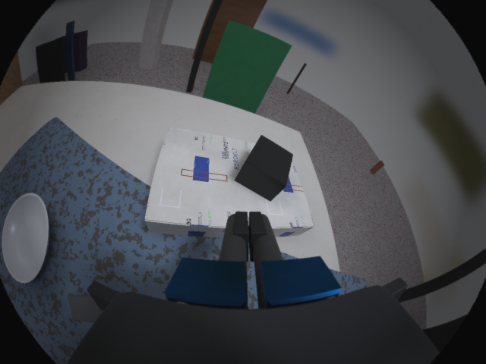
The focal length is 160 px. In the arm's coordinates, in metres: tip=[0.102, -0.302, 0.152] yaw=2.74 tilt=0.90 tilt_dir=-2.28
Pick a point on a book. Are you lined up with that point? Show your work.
Book: pixel (212, 189)
Where the gripper would land, going straight down: (220, 248)
Gap right in the picture ≈ -0.021 m
Gap up in the picture ≈ 0.049 m
Picture right, in the arm's axes = (cos(yaw), sin(yaw)) = (cos(2.74), sin(2.74)) = (-0.920, 0.391)
Picture up, in the arm's axes = (-sin(yaw), cos(yaw)) = (-0.391, -0.920)
Move = gap right × picture right + gap up × picture up = -0.021 × (-0.920, 0.391) + 0.049 × (-0.391, -0.920) = (0.000, -0.053) m
Goal = tip + move = (0.102, -0.302) + (0.000, -0.053) = (0.102, -0.355) m
Distance to move = √(0.000² + (-0.053)²) = 0.053 m
Lined up (within 0.02 m)? 0.053 ≥ 0.02, so no
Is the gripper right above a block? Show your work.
Block: pixel (266, 169)
Where the gripper would land, going straight down: (220, 248)
Gap right in the picture ≈ 0.023 m
Gap up in the picture ≈ 0.063 m
Picture right, in the arm's axes = (cos(yaw), sin(yaw)) = (cos(2.74), sin(2.74)) = (-0.920, 0.391)
Picture up, in the arm's axes = (-sin(yaw), cos(yaw)) = (-0.391, -0.920)
Move = gap right × picture right + gap up × picture up = 0.023 × (-0.920, 0.391) + 0.063 × (-0.391, -0.920) = (-0.046, -0.049) m
Goal = tip + move = (0.102, -0.302) + (-0.046, -0.049) = (0.056, -0.351) m
Distance to move = √((-0.046)² + (-0.049)²) = 0.067 m
Lined up (within 0.02 m)? 0.067 ≥ 0.02, so no
